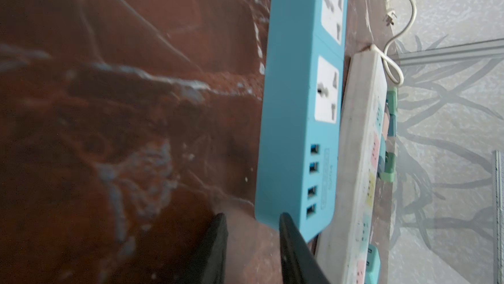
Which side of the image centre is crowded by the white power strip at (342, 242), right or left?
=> right
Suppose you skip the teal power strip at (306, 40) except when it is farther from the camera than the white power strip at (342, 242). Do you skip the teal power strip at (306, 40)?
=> yes
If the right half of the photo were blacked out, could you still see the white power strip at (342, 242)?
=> no
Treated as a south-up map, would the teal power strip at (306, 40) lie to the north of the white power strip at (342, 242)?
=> no
